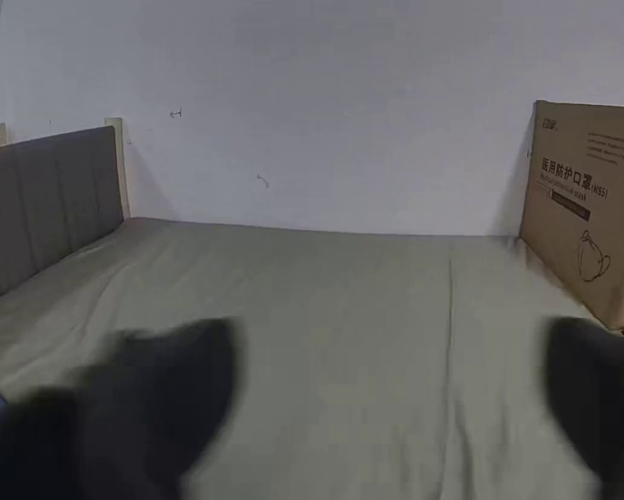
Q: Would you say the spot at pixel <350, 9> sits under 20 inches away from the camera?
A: No
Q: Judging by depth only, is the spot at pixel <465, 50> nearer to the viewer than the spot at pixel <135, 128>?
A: Yes
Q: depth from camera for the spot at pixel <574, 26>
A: 28.8 inches
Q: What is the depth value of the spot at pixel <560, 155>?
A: 31.0 inches
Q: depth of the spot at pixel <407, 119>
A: 39.0 inches
